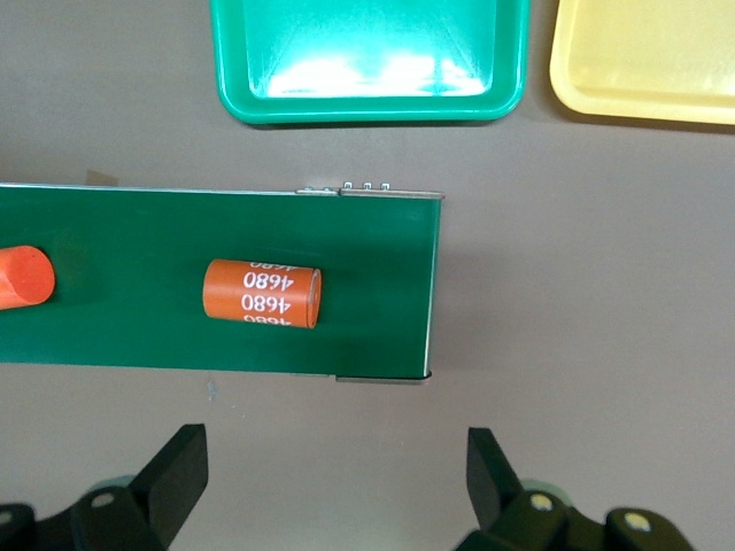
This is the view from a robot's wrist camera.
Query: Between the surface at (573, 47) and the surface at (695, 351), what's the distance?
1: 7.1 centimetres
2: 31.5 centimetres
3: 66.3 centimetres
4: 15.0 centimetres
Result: 2
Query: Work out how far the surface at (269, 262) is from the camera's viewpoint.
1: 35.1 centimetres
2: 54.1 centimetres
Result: 1
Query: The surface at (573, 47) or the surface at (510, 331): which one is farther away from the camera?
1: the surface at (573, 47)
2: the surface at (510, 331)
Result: 2
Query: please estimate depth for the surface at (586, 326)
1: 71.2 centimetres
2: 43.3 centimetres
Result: 2
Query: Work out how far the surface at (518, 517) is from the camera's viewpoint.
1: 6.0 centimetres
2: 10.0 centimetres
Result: 2
